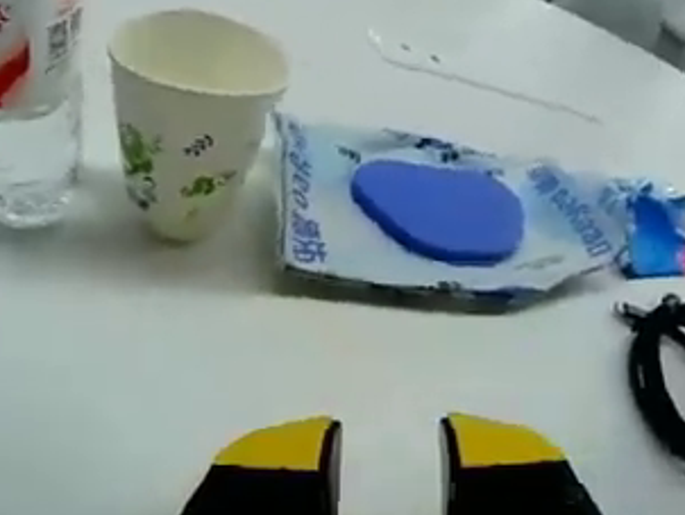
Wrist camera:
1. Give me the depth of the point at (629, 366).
Depth: 24 cm.
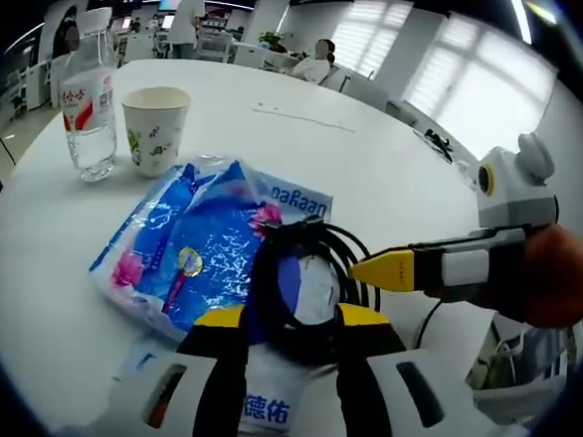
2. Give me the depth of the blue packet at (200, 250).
Depth: 13 cm.
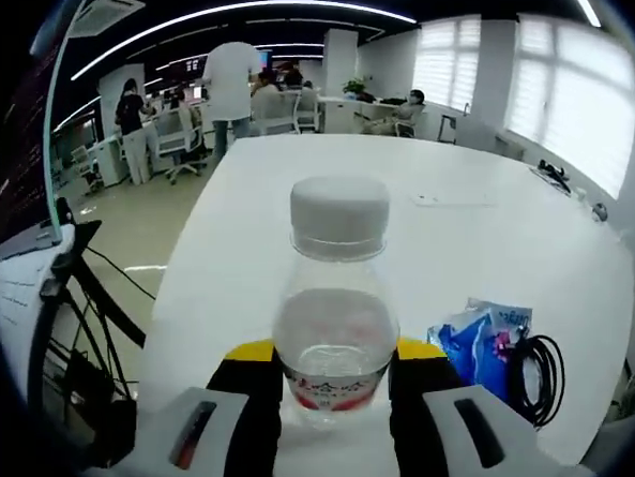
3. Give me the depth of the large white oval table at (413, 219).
Depth: 38 cm.
